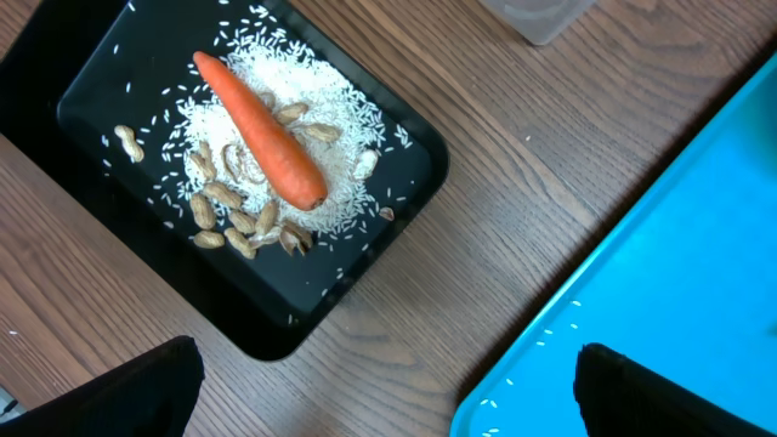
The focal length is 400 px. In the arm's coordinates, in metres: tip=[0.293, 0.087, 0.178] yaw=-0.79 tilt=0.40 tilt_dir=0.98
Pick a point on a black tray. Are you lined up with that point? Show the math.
Black tray: pixel (66, 101)
Where the gripper would land: (411, 252)
Gap right in the image ~ -0.256 m
Gap up in the image ~ 0.108 m
Image right, in the arm's axes = (cos(yaw), sin(yaw)) = (cos(-0.79), sin(-0.79)) = (0.704, -0.710)
Image up, in the arm's axes = (-sin(yaw), cos(yaw)) = (0.710, 0.704)
Move = gap right * image right + gap up * image up = -0.256 * (0.704, -0.710) + 0.108 * (0.710, 0.704) = (-0.104, 0.258) m
Target = tip + move = (0.293, 0.087) + (-0.104, 0.258) = (0.189, 0.345) m
Distance to move = sqrt((-0.104)**2 + 0.258**2) = 0.278 m
Lined up (within 0.02 m)? 0.278 >= 0.02, so no
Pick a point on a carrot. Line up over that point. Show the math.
Carrot: pixel (295, 177)
Where the gripper would land: (411, 252)
Gap right in the image ~ -0.069 m
Gap up in the image ~ 0.050 m
Image right, in the arm's axes = (cos(yaw), sin(yaw)) = (cos(-0.79), sin(-0.79)) = (0.704, -0.710)
Image up, in the arm's axes = (-sin(yaw), cos(yaw)) = (0.710, 0.704)
Move = gap right * image right + gap up * image up = -0.069 * (0.704, -0.710) + 0.050 * (0.710, 0.704) = (-0.013, 0.084) m
Target = tip + move = (0.293, 0.087) + (-0.013, 0.084) = (0.280, 0.171) m
Distance to move = sqrt((-0.013)**2 + 0.084**2) = 0.085 m
Lined up to begin with (within 0.02 m)? 0.085 >= 0.02, so no
